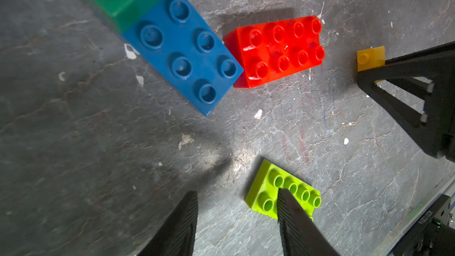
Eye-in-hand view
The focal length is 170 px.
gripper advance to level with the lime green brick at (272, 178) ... 2.2 cm
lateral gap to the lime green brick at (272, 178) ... Right 2.4 cm
